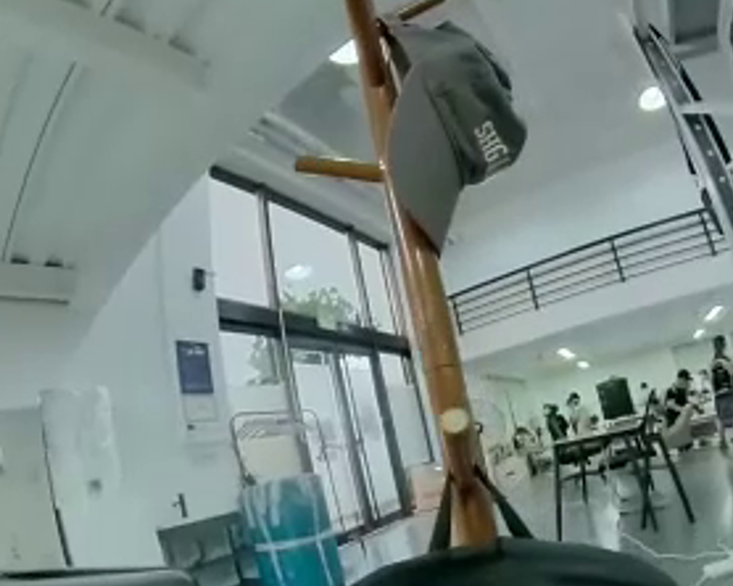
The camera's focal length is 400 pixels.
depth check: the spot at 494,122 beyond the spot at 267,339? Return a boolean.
False
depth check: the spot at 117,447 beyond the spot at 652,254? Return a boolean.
False
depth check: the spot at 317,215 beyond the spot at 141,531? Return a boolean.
True
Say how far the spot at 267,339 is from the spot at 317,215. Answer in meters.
About 2.19 m
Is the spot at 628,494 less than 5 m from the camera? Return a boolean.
True
